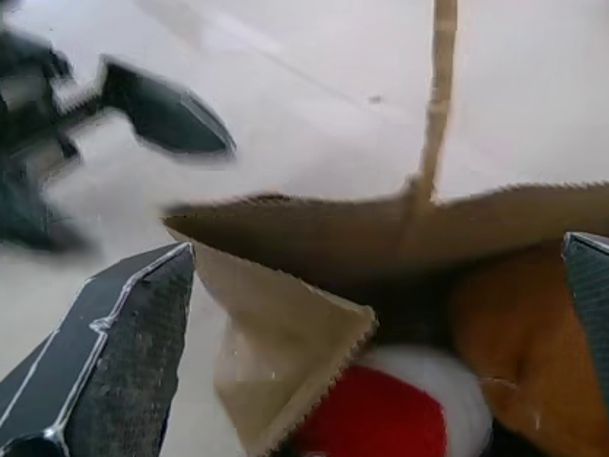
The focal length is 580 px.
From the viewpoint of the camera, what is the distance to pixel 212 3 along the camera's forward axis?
0.56 meters

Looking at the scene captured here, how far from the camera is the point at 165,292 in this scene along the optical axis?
0.09 metres

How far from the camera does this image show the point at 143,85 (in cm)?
24.0

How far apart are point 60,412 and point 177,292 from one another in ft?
0.12

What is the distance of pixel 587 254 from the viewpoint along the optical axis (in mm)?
95

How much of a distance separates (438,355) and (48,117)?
0.609 feet

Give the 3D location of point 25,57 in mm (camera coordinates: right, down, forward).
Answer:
(-113, -70, 231)

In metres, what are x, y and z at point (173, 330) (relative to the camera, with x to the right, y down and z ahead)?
(-0.021, 0.017, 0.095)

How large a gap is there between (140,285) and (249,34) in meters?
0.46

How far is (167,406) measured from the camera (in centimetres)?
8.9

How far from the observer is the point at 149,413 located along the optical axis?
8.2 centimetres

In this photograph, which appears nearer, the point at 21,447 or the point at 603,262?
the point at 21,447

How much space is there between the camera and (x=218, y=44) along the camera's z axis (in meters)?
0.50

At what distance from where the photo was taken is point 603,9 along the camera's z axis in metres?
0.49

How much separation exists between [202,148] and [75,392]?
0.18 m
